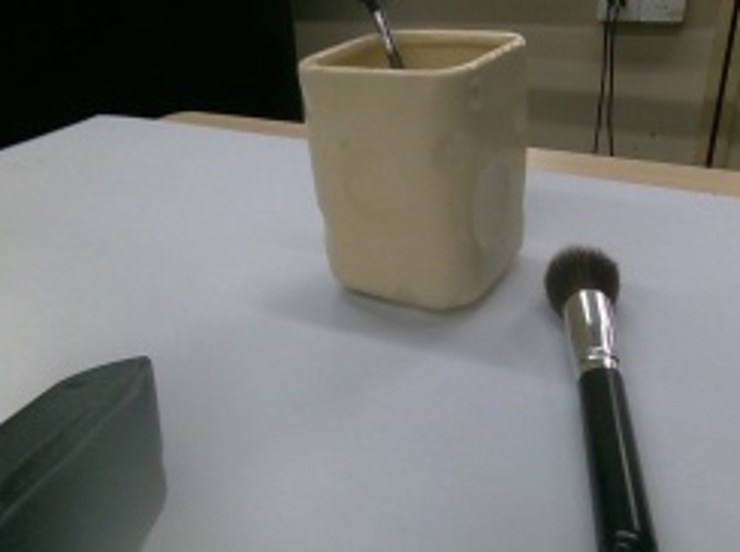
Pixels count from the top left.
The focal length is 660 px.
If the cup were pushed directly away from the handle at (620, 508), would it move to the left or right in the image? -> left
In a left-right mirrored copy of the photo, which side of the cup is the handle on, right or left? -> left
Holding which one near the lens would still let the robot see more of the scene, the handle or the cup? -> the handle
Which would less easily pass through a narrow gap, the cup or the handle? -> the cup
